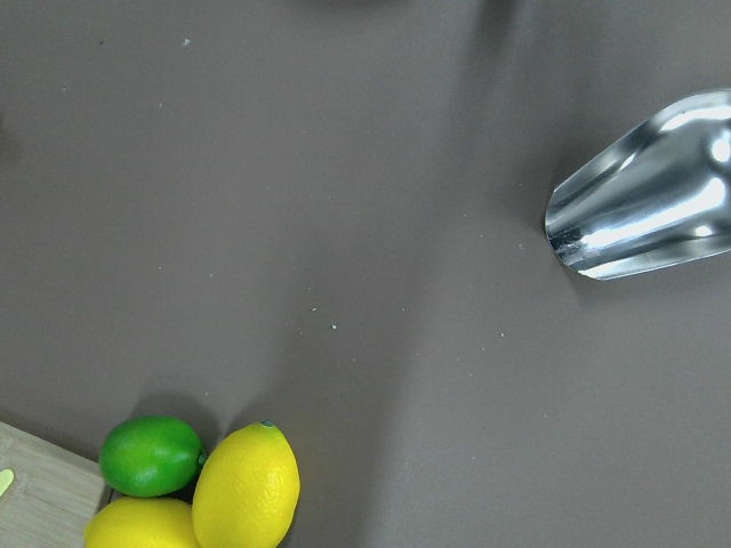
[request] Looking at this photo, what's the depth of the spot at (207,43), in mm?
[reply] I'd estimate 405 mm.
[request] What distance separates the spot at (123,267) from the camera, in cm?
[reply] 40.6 cm or so.
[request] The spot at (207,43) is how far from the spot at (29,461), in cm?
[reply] Approximately 34.2 cm.
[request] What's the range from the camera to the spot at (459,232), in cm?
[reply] Its depth is about 37.5 cm.
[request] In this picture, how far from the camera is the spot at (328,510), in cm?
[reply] That's 37.8 cm.
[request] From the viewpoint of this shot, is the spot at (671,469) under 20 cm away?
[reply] No.
